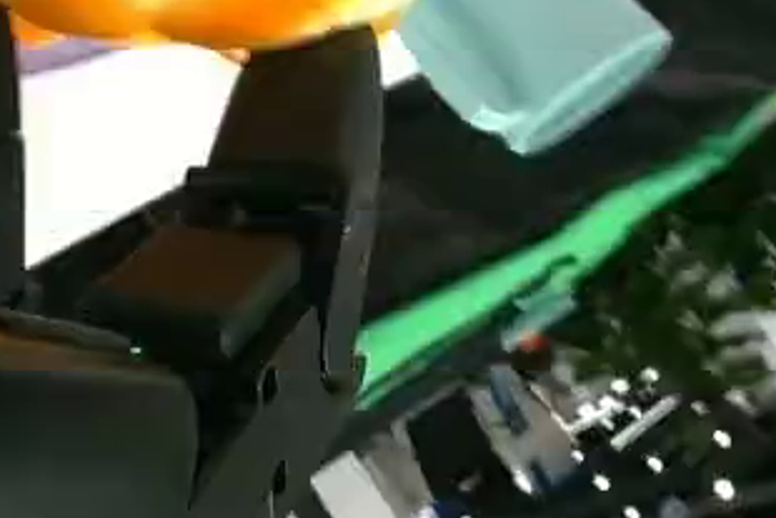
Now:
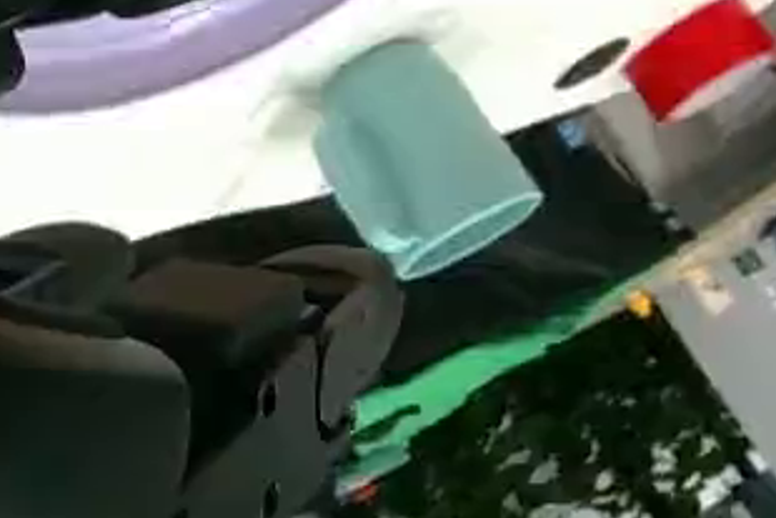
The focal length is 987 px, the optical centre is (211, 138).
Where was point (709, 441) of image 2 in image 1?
out of view
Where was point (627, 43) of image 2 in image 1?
out of view
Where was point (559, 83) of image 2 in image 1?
out of view
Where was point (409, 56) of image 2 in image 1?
out of view
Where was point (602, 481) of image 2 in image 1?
out of view
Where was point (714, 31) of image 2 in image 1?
out of view
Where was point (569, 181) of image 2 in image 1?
out of view
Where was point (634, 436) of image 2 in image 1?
out of view
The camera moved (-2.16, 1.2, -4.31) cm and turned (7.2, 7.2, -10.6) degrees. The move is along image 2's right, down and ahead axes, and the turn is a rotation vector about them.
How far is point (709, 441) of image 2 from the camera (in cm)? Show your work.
Match in image 1: out of view, so can't triangulate
Estimated depth ≈ 340.5 cm
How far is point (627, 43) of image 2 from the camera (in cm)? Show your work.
Match in image 1: out of view, so can't triangulate
Estimated depth ≈ 67.2 cm
